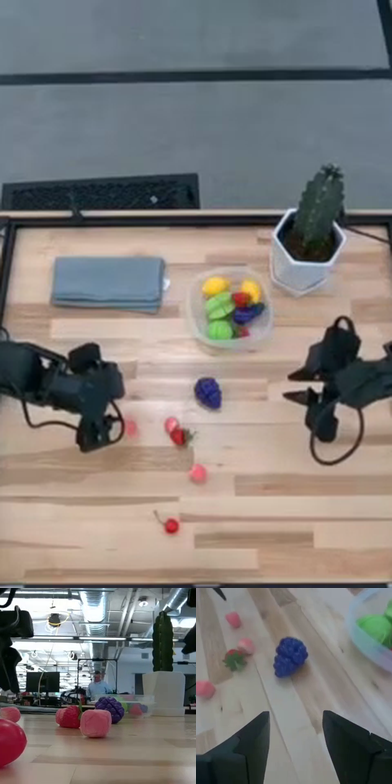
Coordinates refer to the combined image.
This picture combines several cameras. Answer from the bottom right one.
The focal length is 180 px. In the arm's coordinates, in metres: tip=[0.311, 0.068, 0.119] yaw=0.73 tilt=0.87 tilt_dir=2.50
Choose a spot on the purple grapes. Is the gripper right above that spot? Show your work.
Purple grapes: at (290, 655)
Spot straight below the gripper: (312, 749)
Gap right in the image ≈ -0.018 m
Gap up in the image ≈ 0.122 m
Image right, in the arm's axes = (cos(yaw), sin(yaw)) = (cos(0.73), sin(0.73)) = (0.745, 0.667)
Image up, in the arm's axes = (-sin(yaw), cos(yaw)) = (-0.667, 0.745)
Move = gap right · image right + gap up · image up = -0.018 · (0.745, 0.667) + 0.122 · (-0.667, 0.745) = (-0.095, 0.079) m
New position = tip + move = (0.311, 0.068) + (-0.095, 0.079) = (0.216, 0.147) m
Distance to move = √((-0.095)² + 0.079²) = 0.124 m
Lined up (within 0.02 m)? 0.124 ≥ 0.02, so no
